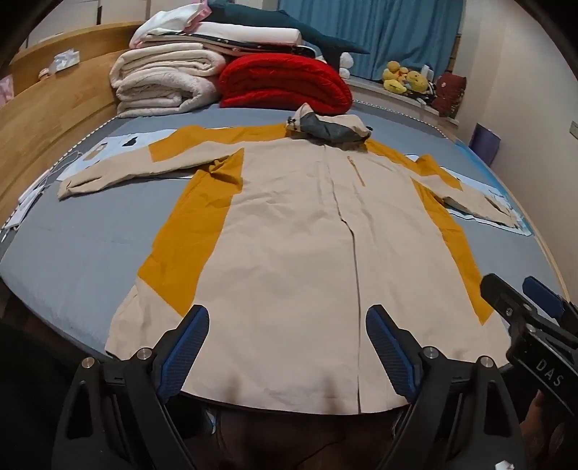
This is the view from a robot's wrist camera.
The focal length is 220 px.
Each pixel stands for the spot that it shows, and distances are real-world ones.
### I want to know how far point (381, 294) is from point (211, 238). Roughly is fine.
~259 mm

### From the camera's point of view, which is nearer: point (346, 394) or point (447, 257)?
Point (346, 394)

### Estimate depth: point (246, 111). Roughly is fine.
~774 mm

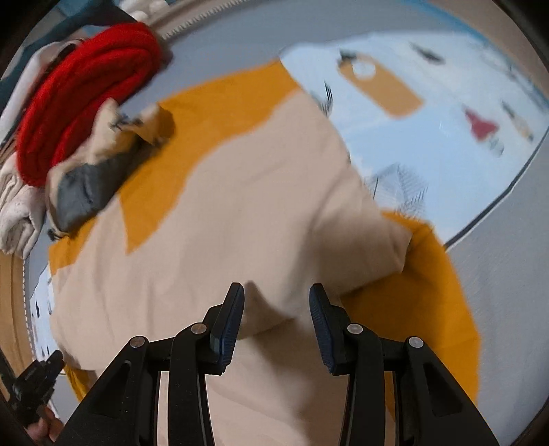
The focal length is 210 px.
### I want to know how far point (136, 302) is from point (284, 410). Roughly is fine.
~164 mm

### From the camera's point of view, which is nearer: point (211, 341) or point (172, 266)?
Point (211, 341)

### Estimate depth: point (372, 239). Roughly is fine.
~118 mm

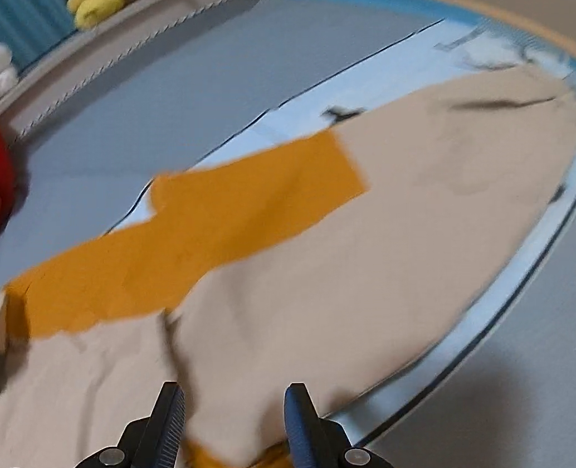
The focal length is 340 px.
### I want to know how far point (25, 300) is from point (132, 39). Roughly is fine.
~871 mm

### From the camera's point of view, which is nearer: point (390, 404) or point (132, 39)?
Point (390, 404)

### Estimate depth: point (343, 348). Roughly is fine.
~185 mm

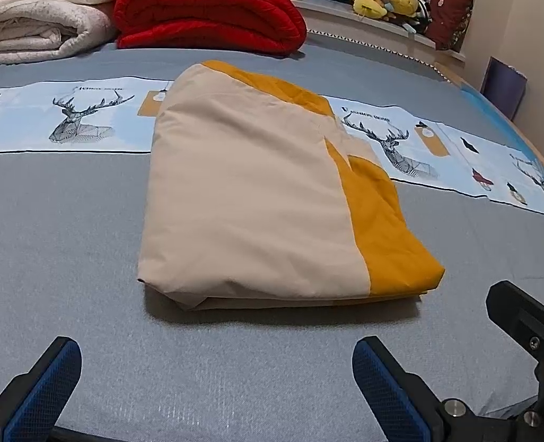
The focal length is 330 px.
### I want to know how far point (358, 95) is from point (424, 84). Roughly is fine.
~510 mm

### From the camera's point of view, which is nearer: point (0, 87) or point (120, 166)?
Point (120, 166)

### Estimate depth: point (320, 210). Roughly is fine.
~323 mm

